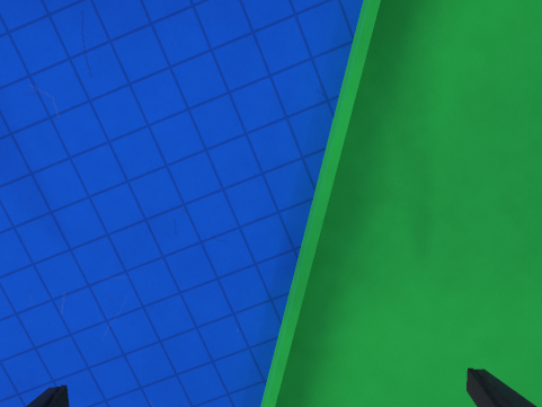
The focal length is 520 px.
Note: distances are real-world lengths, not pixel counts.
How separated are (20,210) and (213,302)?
6.0 centimetres

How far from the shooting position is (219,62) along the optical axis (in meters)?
0.134

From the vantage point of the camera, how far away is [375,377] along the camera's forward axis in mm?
152

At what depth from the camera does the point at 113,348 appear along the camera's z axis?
0.506 ft

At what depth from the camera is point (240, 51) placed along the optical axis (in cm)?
13.3

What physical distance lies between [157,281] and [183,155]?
0.038m

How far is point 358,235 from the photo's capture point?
0.464ft

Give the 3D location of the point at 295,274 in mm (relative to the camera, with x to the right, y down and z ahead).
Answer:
(7, 20, 143)

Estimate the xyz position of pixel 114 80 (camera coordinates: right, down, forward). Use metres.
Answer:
(-0.041, -0.032, 0.136)

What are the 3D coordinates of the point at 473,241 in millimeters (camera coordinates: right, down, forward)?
(56, 11, 141)

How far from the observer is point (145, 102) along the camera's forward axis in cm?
13.7

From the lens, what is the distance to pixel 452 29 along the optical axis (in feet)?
0.421

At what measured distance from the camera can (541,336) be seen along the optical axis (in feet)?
0.485

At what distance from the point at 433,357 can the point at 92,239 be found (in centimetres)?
10.3

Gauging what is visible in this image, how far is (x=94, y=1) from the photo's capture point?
0.429ft

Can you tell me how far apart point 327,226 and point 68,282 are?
76 mm
